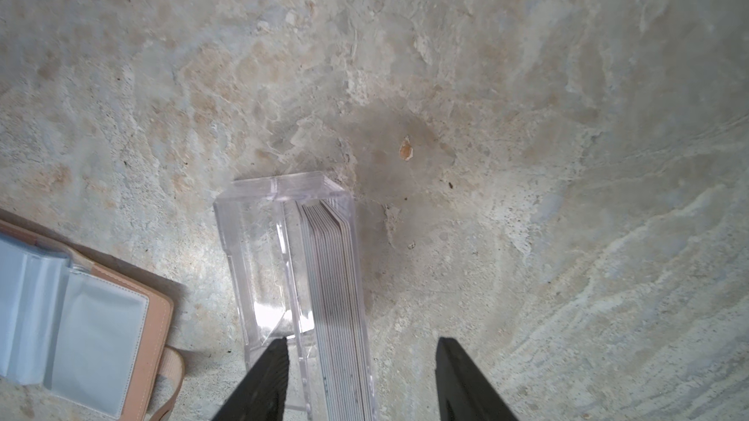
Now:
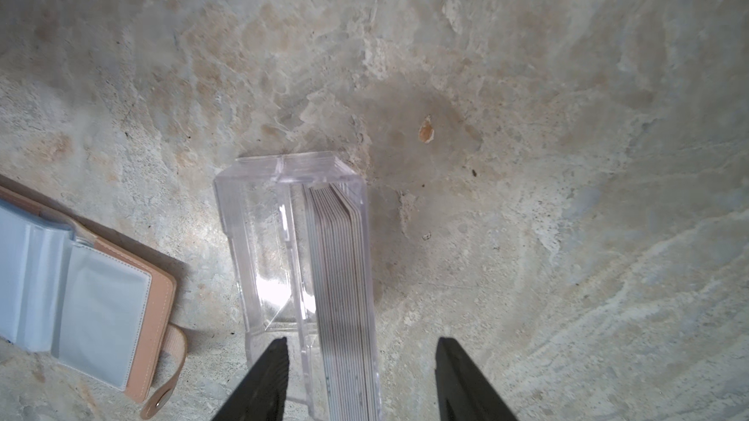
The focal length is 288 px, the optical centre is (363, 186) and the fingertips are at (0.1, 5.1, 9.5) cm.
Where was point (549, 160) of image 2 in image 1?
[515, 171]
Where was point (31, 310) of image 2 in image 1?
[24, 342]
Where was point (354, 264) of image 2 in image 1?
[345, 270]
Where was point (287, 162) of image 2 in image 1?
[280, 182]
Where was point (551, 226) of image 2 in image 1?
[522, 230]
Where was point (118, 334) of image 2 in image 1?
[114, 360]
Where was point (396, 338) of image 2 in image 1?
[388, 345]
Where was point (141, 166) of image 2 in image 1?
[139, 192]
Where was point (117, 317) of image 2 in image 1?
[114, 342]
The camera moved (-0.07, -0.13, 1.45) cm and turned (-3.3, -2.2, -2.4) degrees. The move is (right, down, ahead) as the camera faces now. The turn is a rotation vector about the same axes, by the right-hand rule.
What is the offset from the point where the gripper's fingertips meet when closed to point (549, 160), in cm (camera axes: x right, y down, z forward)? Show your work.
Same point in image 1: (515, 171)
Lens distortion: small
With the camera's turn undone = (515, 171) rotated by (3.3, 2.2, 2.4) degrees = (531, 161)
Disparity in x = 531 - 549 = -18 px
Pixels from centre = 531 - 363 = 168 px
Depth = (focal length * move right - pixels from centre * move ahead) / disparity = (288 * (-0.07) - 168 * 1.45) / (-18) = (-20.16 - 243.6) / (-18) = -263.76 / (-18) = 14.7 cm
Right of the camera = (x - centre x) * depth / focal length = (549 - 363) * 14.7 / 288 = 9.5 cm
Down from the camera = (y - centre y) * depth / focal length = (160 - 186) * 14.7 / 288 = -1.3 cm
From the fingertips = (right, down, depth) - fingertips = (9.5, -1.3, 14.7) - (0.1, 5.1, 9.5) = (9.4, -6.4, 5.2) cm
Between the fingers? no
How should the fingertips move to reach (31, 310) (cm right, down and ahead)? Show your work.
Same point in image 1: (24, 342)
Lens distortion: small
With the camera's turn undone = (24, 342) rotated by (3.3, 2.2, 2.4) degrees = (52, 302)
Disparity in x = 52 - 31 = 21 px
Pixels from centre = 52 - 363 = -311 px
Depth = (focal length * move right - pixels from centre * move ahead) / disparity = (288 * (-0.07) - (-311) * 1.45) / 21 = (-20.16 - (-450.95)) / 21 = 430.79 / 21 = 20.5 cm
Right of the camera ≈ -23.7 cm
Down from the camera ≈ 8.2 cm
From the fingertips = (right, down, depth) - fingertips = (-23.7, 8.2, 20.5) - (0.1, 5.1, 9.5) = (-23.8, 3.1, 11.0) cm
Between the fingers? no
